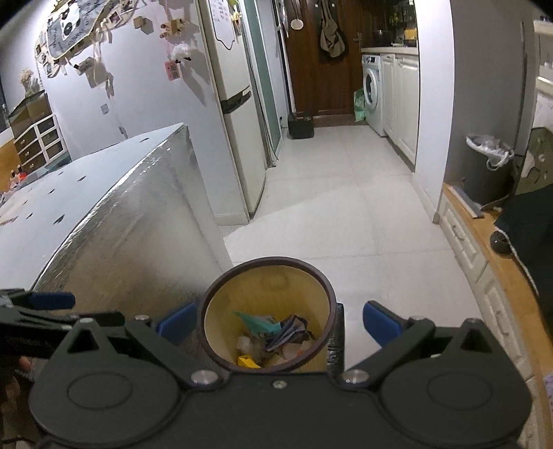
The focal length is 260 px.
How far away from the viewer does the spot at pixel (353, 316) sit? 0.937 m.
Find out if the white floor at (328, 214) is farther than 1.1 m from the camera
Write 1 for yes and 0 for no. 1
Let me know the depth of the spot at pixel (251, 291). 0.546 m.
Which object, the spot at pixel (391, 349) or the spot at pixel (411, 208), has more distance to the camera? The spot at pixel (411, 208).
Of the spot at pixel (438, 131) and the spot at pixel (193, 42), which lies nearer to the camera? The spot at pixel (193, 42).
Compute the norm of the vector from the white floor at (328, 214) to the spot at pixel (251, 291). 0.988 m.
